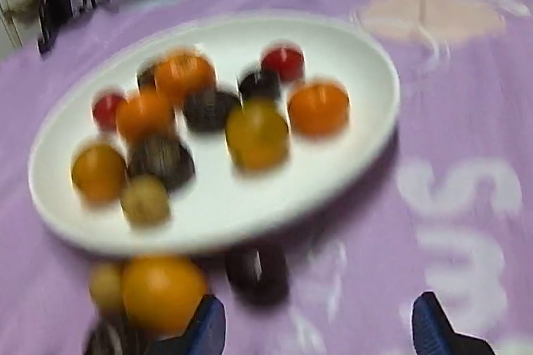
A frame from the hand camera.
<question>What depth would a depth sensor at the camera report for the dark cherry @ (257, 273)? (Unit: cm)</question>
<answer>Roughly 17.8 cm from the viewpoint.</answer>
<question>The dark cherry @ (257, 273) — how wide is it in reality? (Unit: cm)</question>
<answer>Probably around 2.6 cm.</answer>
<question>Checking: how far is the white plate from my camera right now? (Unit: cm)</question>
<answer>Roughly 22.5 cm.</answer>
